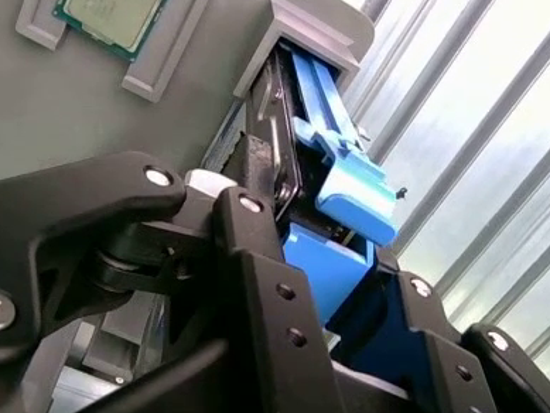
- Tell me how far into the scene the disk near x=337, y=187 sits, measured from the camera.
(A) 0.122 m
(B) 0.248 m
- (A)
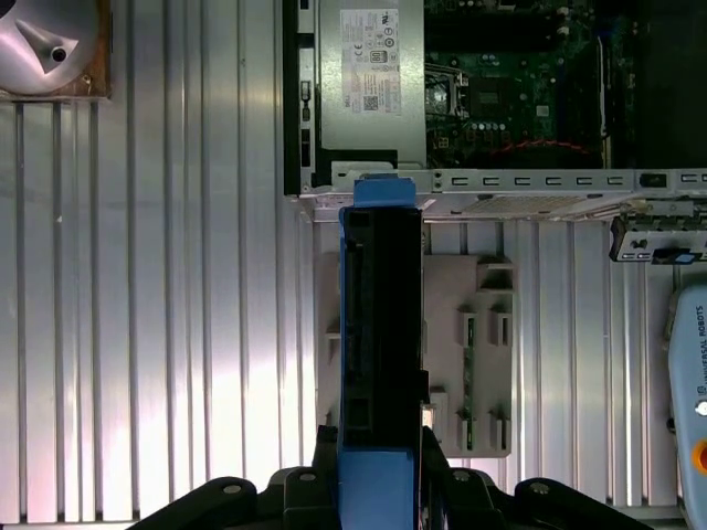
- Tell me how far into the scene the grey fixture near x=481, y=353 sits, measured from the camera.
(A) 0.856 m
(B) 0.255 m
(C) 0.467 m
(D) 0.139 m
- (C)
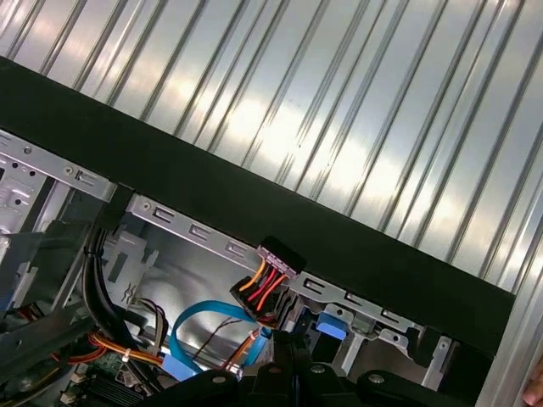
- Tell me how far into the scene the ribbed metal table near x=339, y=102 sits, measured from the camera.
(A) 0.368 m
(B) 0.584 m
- (A)
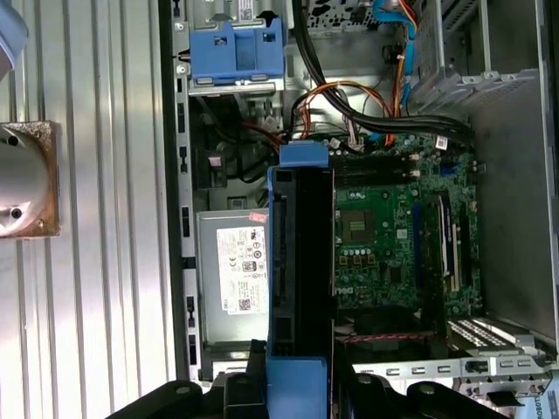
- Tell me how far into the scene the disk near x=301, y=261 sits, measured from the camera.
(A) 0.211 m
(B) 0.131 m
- (B)
